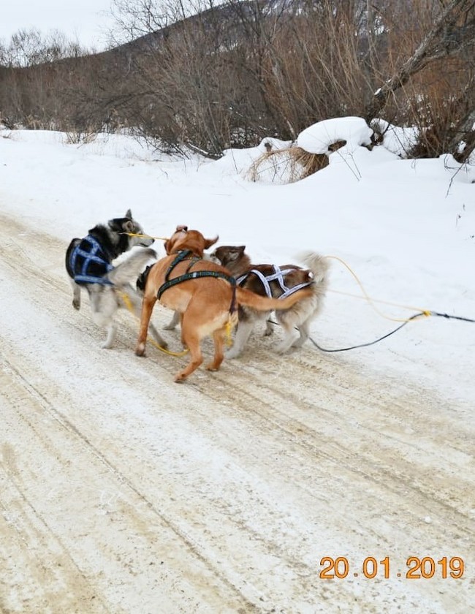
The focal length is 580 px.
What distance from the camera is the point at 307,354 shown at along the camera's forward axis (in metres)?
5.59

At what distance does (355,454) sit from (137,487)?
145 centimetres

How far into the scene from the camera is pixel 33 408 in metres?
4.41

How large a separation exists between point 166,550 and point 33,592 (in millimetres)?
659

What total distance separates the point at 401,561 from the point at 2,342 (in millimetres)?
4224

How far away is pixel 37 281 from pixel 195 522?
496cm

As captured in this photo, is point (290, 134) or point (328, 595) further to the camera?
point (290, 134)

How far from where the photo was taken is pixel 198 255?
18.1 ft

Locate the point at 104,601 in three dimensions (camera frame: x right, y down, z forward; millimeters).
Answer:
(-627, 1386, 2705)

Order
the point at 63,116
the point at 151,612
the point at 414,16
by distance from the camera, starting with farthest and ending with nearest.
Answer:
the point at 63,116 > the point at 414,16 > the point at 151,612

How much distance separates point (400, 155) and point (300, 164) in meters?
1.98

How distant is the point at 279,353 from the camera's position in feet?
18.4

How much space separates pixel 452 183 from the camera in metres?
9.40

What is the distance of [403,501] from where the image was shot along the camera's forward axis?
339 cm

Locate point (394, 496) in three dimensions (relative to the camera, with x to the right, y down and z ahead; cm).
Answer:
(93, 113, 343)

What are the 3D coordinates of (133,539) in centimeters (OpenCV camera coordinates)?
(-56, 124, 308)

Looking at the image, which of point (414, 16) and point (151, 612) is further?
point (414, 16)

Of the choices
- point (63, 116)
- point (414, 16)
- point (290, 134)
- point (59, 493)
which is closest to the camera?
point (59, 493)

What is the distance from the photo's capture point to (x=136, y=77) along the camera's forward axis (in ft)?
54.6

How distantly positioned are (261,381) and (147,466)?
5.12ft

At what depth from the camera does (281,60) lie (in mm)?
12969

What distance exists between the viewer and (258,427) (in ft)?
13.8

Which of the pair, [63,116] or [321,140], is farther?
[63,116]
